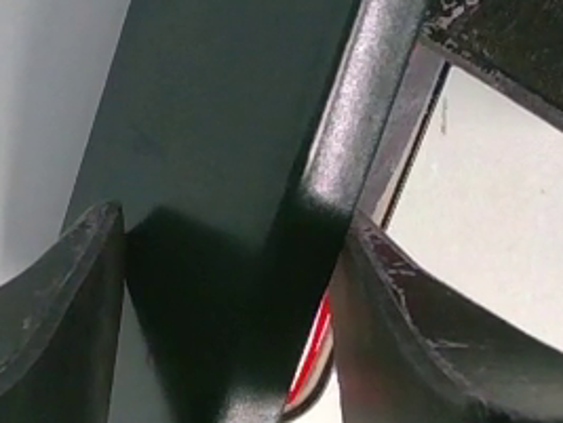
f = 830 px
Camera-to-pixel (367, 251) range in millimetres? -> 119 millimetres.
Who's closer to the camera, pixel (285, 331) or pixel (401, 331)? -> Pixel (401, 331).
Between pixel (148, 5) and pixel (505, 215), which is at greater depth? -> Pixel (505, 215).
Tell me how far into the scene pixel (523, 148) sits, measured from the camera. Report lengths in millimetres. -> 240 millimetres.
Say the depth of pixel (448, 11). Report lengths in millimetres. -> 165 millimetres.
